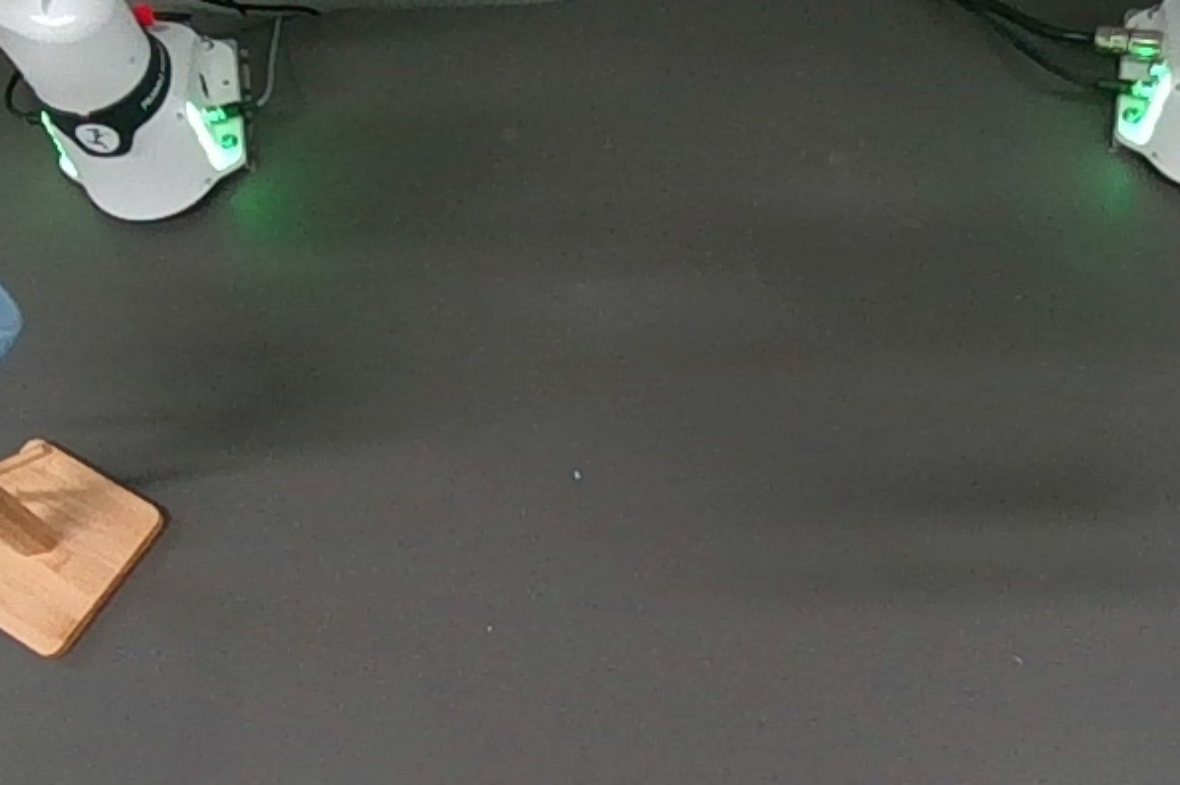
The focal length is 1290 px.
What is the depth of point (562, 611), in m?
1.110
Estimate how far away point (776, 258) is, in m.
1.211
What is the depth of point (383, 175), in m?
1.270
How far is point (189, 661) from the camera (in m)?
1.104
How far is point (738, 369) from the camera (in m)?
1.181
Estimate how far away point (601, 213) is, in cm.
123.6
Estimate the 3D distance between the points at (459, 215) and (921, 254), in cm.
44.3
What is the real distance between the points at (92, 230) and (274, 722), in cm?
54.8
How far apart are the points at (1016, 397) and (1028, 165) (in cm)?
25.6
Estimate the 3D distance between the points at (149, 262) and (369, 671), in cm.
48.0
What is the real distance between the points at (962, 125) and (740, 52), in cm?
23.4
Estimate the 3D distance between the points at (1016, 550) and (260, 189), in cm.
80.1
